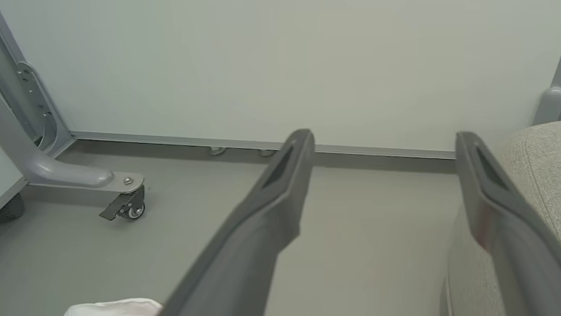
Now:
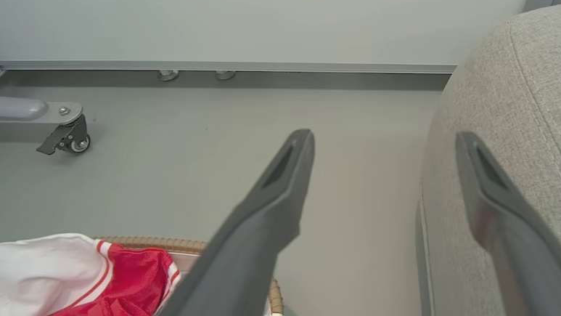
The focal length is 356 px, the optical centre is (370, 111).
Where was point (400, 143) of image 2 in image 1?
[426, 225]
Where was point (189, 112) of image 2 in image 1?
[233, 186]
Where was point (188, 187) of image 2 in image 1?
hidden
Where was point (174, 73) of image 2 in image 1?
[222, 149]
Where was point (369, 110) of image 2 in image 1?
[396, 191]
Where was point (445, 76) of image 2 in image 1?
hidden
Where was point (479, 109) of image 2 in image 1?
hidden
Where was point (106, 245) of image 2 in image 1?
hidden
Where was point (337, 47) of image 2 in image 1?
[371, 133]
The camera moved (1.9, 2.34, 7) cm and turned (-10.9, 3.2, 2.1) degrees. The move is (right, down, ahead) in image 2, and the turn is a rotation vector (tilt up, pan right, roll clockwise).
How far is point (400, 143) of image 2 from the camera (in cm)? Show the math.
Same point in image 1: (426, 225)
Lens distortion: small
Corrected for the turn = (426, 225) rotated by (10.9, -3.2, -2.1) degrees = (407, 152)
Shift in y = 152 - 143 = 9 px, too small to triangulate
Estimated depth ≈ 62.1 cm
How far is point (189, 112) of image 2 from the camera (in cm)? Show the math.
Same point in image 1: (233, 186)
Lens distortion: small
Corrected for the turn = (233, 186) rotated by (10.9, -3.2, -2.1) degrees = (215, 123)
Shift in x = 215 - 189 = 26 px
Pixels from centre = 215 - 370 = -155 px
Depth = (focal length × move right - pixels from centre × move ahead) / shift = (356 × 1.9 - (-155) × 7) / 26 = (676.4 - (-1085)) / 26 = 1761.4 / 26 = 67.7 cm
